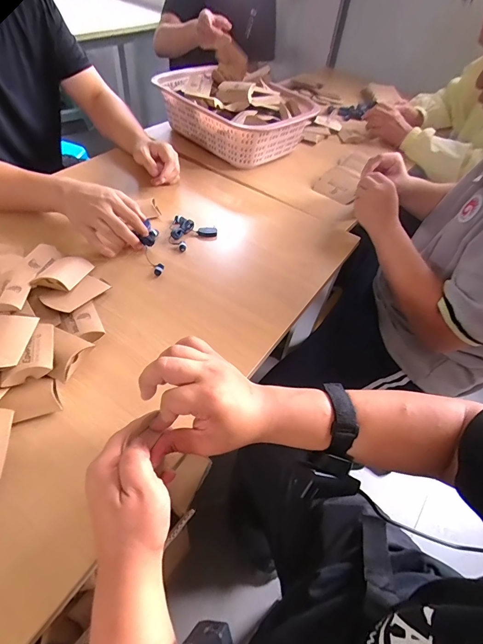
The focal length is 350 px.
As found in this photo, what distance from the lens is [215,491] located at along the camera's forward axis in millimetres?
956

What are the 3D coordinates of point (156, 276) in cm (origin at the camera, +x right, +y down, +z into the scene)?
(-13.6, -7.2, 56.1)

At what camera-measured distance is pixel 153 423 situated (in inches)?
12.98

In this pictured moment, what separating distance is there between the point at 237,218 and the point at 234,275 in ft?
0.561

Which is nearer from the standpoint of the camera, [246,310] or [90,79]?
[246,310]

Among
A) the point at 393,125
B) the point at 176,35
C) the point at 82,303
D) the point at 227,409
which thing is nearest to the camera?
the point at 227,409

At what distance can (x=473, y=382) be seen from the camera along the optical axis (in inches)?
27.10

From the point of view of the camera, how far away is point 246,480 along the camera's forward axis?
2.078 feet

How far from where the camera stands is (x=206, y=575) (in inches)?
36.66

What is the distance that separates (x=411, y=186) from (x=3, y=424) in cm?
78.0

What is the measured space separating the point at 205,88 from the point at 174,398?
0.849m

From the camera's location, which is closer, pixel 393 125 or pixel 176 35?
pixel 393 125

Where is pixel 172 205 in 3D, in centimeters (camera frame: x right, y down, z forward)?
(-13.7, -23.0, 69.5)

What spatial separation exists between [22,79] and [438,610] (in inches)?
44.59

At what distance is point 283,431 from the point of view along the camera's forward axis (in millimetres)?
337

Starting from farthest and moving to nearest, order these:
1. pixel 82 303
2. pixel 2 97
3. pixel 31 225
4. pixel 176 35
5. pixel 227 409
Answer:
pixel 176 35 → pixel 2 97 → pixel 31 225 → pixel 82 303 → pixel 227 409

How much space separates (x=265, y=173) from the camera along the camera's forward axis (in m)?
0.783

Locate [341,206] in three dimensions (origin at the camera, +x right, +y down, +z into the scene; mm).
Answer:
(207, -238, 726)

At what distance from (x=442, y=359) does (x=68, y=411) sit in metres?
0.641

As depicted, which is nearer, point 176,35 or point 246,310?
point 246,310

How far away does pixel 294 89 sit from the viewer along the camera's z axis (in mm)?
1239

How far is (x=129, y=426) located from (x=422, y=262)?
0.536m

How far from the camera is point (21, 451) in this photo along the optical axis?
365 millimetres
